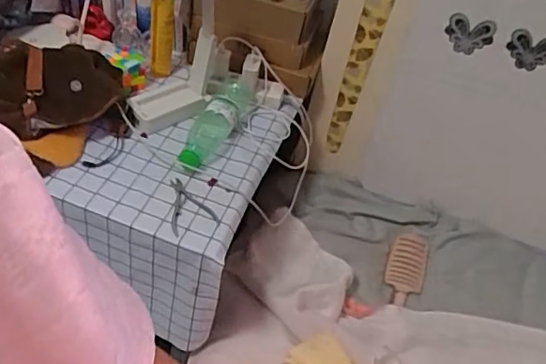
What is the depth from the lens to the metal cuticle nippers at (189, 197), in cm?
87.5
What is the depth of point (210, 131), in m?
0.971
